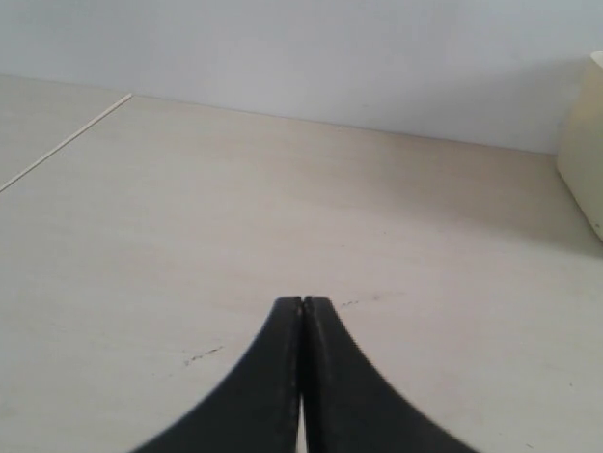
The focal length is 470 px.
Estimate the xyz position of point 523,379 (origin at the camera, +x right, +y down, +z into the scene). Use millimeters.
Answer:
(154, 105, 338)

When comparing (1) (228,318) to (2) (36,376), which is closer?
(2) (36,376)

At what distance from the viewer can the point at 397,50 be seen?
60.5 cm

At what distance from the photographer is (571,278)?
0.43 meters

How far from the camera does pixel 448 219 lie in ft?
1.63

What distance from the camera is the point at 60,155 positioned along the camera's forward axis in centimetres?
54.6

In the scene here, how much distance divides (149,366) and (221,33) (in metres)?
0.47

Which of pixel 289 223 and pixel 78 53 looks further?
pixel 78 53

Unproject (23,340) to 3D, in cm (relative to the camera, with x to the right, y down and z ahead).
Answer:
(-19.1, 7.8, 33.4)

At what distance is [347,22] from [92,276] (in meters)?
0.43

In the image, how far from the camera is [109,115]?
0.65m

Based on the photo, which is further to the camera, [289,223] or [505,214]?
[505,214]

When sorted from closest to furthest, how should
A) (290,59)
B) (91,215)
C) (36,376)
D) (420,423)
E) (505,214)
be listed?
1. (420,423)
2. (36,376)
3. (91,215)
4. (505,214)
5. (290,59)

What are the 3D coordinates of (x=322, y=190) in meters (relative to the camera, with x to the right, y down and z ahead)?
(0.024, -0.040, 0.526)

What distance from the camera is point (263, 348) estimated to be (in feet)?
0.30

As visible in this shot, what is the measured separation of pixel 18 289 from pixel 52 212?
0.350 ft

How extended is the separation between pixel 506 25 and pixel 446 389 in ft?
1.48

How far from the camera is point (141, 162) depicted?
21.55 inches

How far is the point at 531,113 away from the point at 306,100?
29.9 centimetres

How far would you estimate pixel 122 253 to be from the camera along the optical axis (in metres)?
0.41

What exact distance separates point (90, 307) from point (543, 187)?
1.654ft

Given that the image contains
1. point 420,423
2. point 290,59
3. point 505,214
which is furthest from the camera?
point 290,59

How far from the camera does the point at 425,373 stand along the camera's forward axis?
336mm
